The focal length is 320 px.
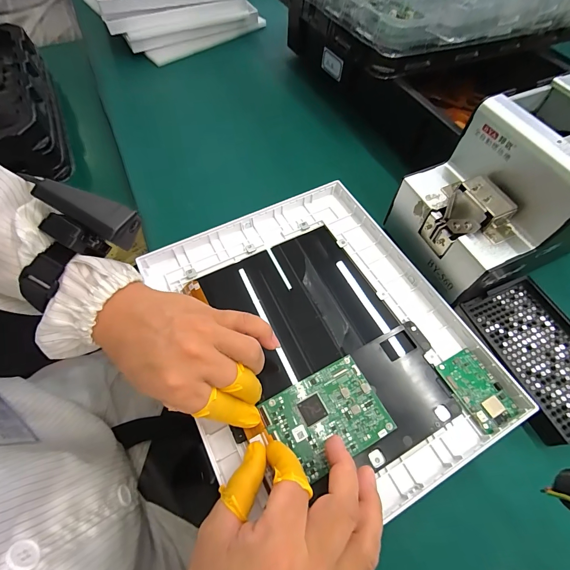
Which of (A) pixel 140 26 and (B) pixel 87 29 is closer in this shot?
(A) pixel 140 26

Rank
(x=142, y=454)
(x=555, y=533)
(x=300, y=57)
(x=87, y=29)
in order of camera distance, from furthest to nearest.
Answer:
(x=87, y=29), (x=300, y=57), (x=142, y=454), (x=555, y=533)

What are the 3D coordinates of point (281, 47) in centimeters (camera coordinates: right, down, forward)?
(-0.6, -46.2, 61.3)

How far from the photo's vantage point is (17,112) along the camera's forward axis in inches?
17.60

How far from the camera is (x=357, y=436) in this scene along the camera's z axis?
0.833ft

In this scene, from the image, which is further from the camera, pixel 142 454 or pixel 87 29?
pixel 87 29

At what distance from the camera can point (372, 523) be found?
19.4cm

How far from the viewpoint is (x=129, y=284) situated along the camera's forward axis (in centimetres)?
23.9

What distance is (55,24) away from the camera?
110.7cm

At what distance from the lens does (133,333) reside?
216 millimetres

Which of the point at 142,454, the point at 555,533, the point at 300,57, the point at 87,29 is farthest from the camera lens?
the point at 87,29

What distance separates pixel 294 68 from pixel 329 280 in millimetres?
692

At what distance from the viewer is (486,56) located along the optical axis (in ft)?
1.490

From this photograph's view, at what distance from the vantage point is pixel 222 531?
193 millimetres

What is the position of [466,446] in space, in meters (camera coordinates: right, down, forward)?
(0.150, 0.133, 0.261)

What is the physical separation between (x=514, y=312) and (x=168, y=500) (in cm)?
45.5

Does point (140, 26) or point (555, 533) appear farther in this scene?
point (140, 26)

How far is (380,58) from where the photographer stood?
0.385m

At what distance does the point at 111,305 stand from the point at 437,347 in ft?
0.926

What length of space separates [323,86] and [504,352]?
0.501 metres

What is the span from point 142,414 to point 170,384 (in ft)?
0.934

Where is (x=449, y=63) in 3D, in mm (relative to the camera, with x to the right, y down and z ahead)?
(223, -301, 429)

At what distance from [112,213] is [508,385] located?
35.4 centimetres
